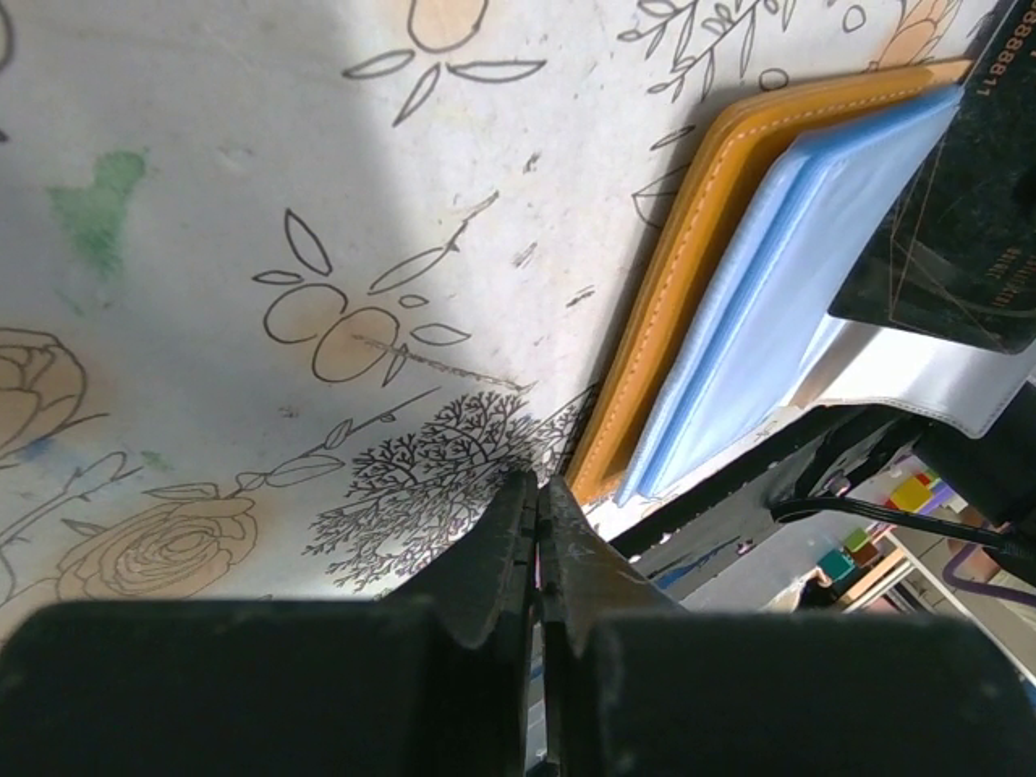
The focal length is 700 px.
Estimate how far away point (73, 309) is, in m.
0.06
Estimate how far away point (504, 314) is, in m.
0.10
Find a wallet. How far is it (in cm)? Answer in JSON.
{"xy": [834, 185], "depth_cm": 11.3}
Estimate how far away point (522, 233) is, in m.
0.09
